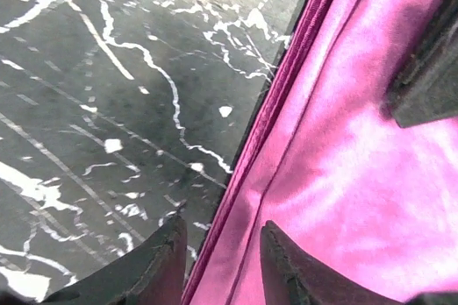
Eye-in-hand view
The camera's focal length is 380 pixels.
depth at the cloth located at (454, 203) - 17.8 centimeters
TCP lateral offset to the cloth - 11.0 centimeters to the right
